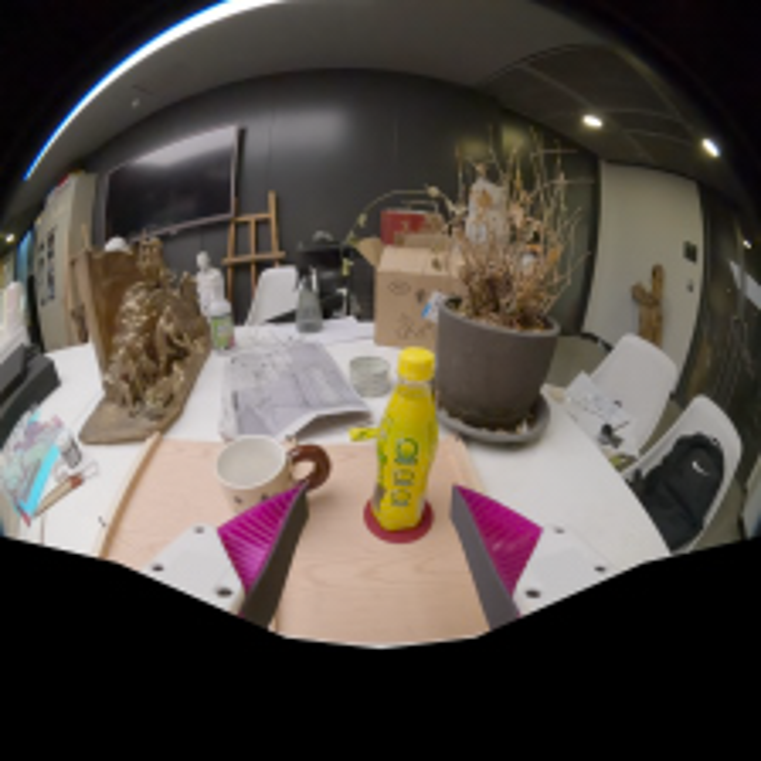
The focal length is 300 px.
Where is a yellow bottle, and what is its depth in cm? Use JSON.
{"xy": [409, 433], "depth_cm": 26.0}
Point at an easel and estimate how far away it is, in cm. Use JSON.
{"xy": [253, 219], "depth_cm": 193.6}
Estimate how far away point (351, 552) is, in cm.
31.0
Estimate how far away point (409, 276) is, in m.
0.73
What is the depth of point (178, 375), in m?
0.56
